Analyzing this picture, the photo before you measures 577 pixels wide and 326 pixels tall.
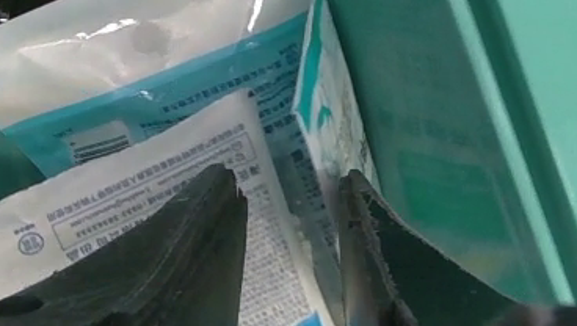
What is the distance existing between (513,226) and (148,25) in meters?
0.096

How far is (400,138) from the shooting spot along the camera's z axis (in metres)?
0.178

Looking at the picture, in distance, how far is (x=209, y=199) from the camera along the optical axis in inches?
4.71

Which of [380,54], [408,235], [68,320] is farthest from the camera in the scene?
[380,54]

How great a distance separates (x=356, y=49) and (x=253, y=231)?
0.179 ft

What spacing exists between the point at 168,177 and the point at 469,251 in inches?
2.99

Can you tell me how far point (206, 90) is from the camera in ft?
0.561

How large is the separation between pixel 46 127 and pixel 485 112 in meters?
0.114

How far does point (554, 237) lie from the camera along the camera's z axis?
0.143 metres

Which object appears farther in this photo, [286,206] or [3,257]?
[286,206]

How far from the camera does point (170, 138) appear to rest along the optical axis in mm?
153

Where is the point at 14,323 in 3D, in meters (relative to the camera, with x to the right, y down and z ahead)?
(-0.026, 0.015, 0.068)

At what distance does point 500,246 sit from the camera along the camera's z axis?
15.0cm

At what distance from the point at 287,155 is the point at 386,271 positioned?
8.1cm

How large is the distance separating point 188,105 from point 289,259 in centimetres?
4.6

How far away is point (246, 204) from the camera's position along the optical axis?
0.150m

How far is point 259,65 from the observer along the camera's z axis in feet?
0.561

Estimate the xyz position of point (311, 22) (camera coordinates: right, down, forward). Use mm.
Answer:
(5, -32, 151)

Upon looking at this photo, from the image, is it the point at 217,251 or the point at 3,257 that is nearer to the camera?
the point at 217,251

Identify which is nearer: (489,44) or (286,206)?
(489,44)

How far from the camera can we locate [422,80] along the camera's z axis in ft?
0.479

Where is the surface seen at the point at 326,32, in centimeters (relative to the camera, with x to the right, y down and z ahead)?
(0.9, -3.1, 16.1)

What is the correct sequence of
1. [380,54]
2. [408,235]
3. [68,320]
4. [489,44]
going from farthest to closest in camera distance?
[380,54] → [489,44] → [408,235] → [68,320]
